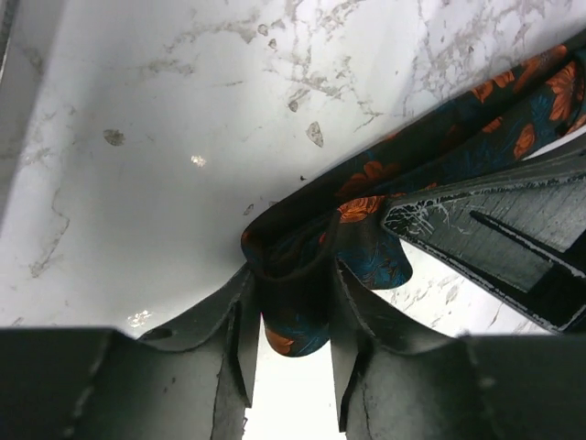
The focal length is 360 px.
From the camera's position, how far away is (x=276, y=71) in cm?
13.0

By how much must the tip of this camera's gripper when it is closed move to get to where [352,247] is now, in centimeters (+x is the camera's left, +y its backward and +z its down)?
(-2.4, 0.0, -0.8)

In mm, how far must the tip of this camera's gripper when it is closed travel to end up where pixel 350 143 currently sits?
59

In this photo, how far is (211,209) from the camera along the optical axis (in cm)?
13.4

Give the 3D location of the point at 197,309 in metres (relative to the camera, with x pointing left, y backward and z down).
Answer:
(0.026, -0.091, 0.022)

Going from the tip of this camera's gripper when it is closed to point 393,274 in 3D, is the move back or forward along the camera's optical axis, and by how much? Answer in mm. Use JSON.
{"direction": "forward", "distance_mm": 21}

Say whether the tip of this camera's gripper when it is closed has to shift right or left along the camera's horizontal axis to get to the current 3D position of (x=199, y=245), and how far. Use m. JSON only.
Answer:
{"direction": "left", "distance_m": 0.036}

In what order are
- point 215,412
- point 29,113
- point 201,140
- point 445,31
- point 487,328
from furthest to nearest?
point 487,328, point 445,31, point 201,140, point 29,113, point 215,412

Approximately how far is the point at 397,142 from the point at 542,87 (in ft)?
0.34

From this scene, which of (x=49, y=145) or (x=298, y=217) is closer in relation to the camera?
(x=49, y=145)

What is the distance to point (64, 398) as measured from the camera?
3.0 centimetres

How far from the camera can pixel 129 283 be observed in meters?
0.13

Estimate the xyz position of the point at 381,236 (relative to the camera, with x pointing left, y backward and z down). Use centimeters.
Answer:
(-3.7, -16.1, 0.7)

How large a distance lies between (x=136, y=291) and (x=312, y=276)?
64mm

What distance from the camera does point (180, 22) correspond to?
0.11m

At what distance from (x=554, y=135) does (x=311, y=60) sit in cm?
17.1

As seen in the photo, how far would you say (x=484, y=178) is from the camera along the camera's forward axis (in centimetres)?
14.2

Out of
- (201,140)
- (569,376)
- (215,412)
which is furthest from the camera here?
(201,140)

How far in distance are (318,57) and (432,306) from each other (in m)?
0.18

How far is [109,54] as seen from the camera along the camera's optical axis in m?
0.10

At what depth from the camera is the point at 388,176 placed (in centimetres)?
16.9

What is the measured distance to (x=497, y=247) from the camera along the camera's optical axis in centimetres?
14.2

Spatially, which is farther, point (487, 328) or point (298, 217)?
point (487, 328)

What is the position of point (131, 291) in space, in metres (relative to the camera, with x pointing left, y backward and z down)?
(0.060, -0.128, 0.025)

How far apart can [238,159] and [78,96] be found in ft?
0.17

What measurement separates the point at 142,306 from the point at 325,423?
14.8cm

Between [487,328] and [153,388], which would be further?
[487,328]
